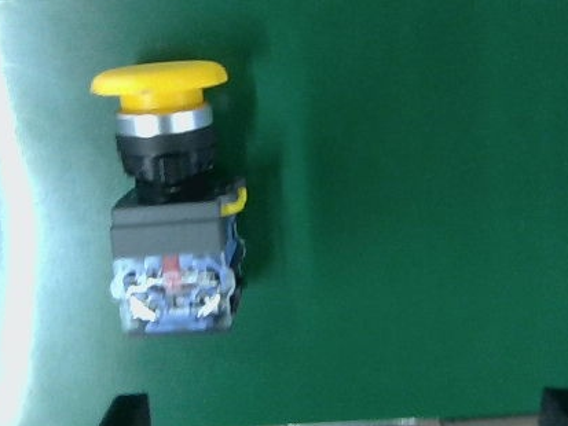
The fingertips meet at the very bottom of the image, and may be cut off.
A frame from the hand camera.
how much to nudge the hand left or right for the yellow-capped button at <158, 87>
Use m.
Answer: left by 0.051 m
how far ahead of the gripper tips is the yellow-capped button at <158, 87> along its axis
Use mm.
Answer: 35 mm
